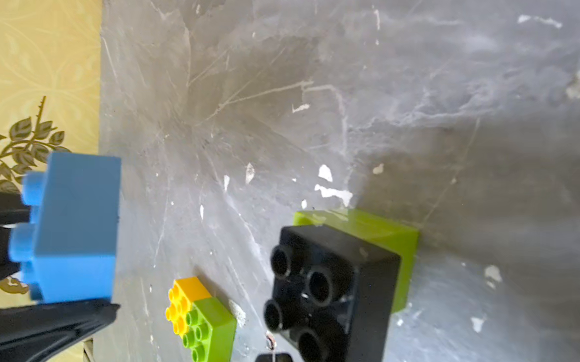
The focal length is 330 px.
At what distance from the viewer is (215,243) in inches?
9.82

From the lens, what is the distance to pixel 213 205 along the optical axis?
0.830 feet

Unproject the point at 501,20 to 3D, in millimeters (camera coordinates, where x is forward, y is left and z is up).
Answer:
(118, -71, 51)

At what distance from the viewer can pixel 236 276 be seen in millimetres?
227

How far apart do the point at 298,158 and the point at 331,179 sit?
0.087 ft

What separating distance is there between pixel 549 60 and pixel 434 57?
37 millimetres

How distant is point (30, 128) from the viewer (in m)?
0.523

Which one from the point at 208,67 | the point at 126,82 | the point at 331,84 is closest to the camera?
the point at 331,84

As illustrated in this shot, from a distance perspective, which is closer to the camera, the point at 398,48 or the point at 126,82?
the point at 398,48

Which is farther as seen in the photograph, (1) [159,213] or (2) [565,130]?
(1) [159,213]

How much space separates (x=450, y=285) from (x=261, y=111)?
0.456 ft

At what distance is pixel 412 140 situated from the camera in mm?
139

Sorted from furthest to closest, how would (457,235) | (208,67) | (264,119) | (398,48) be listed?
(208,67)
(264,119)
(398,48)
(457,235)

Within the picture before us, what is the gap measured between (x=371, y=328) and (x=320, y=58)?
127mm

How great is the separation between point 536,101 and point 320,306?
9.0cm

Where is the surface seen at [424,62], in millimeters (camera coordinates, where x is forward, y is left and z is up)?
(137, -53, 44)

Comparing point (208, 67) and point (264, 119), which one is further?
point (208, 67)

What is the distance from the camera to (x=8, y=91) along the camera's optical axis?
504 mm

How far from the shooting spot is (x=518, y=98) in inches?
4.48

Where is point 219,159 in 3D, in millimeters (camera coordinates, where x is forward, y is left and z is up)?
(249, 54, 15)

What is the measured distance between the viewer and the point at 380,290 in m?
0.103

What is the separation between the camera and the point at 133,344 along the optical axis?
378 mm

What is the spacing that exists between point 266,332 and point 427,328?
0.103 meters
